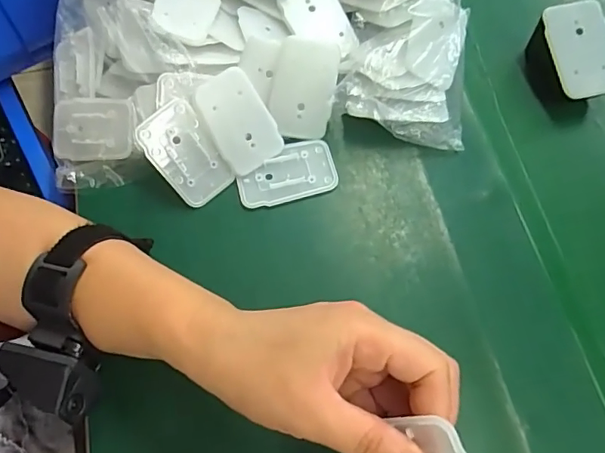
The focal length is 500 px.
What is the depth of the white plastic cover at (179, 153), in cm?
34.9
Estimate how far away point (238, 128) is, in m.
0.349
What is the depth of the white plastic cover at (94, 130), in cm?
36.6
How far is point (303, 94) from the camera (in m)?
0.351
